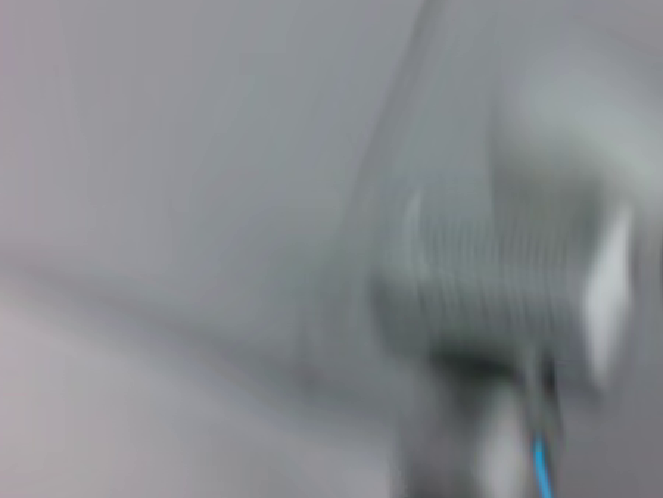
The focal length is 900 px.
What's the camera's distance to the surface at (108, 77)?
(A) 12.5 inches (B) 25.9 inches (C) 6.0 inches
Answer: B
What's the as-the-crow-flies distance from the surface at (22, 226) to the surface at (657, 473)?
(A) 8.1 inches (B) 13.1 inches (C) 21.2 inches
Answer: C
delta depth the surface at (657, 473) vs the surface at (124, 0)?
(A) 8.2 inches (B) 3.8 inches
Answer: B
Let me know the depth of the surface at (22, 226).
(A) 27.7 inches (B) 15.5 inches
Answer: A
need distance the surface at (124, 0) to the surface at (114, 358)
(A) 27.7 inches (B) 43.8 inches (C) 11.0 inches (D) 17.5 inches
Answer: C
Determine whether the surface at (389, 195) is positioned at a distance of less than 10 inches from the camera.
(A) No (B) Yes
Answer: A
